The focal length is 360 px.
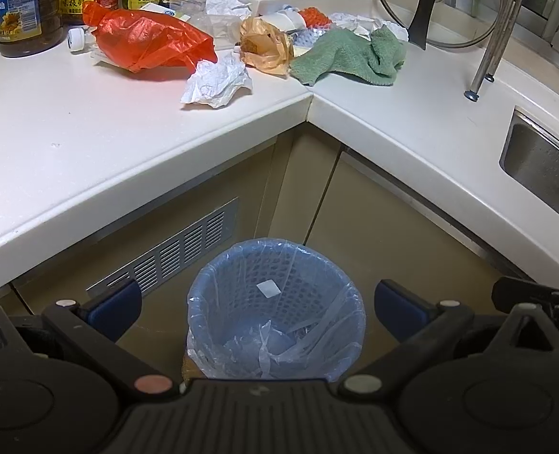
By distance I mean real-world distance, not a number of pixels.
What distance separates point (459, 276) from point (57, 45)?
64.0 centimetres

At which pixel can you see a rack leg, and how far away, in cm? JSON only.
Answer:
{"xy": [484, 64], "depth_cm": 49.6}

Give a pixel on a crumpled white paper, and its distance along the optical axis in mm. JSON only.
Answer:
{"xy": [218, 84], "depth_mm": 321}

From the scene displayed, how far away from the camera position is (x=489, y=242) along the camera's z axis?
34.4 cm

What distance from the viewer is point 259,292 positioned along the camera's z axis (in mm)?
609

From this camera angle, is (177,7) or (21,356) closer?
(21,356)

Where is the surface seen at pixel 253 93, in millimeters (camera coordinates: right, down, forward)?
(-28, -148, 377)

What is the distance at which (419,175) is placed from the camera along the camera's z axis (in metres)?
0.37

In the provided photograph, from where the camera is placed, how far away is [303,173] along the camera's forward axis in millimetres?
510

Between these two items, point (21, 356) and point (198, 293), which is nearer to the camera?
point (21, 356)

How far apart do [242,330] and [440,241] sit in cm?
39.3

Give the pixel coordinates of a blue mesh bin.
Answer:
(275,309)

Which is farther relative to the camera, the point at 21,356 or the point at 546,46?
the point at 546,46

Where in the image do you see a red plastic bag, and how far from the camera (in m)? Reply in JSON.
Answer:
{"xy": [148, 40], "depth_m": 0.310}

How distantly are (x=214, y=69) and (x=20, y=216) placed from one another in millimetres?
225

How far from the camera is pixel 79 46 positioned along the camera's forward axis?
37.3cm

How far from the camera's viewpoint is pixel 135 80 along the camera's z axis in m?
0.36

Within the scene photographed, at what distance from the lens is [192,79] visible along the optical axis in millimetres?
313

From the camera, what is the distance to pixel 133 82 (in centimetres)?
35.4

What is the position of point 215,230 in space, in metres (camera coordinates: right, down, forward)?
(-0.084, 0.005, 0.473)

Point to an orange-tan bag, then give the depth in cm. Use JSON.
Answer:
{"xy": [266, 45], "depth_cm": 39.9}

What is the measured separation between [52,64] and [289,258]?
45.1 cm

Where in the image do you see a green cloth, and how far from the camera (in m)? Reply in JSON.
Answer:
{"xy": [352, 57], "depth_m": 0.425}
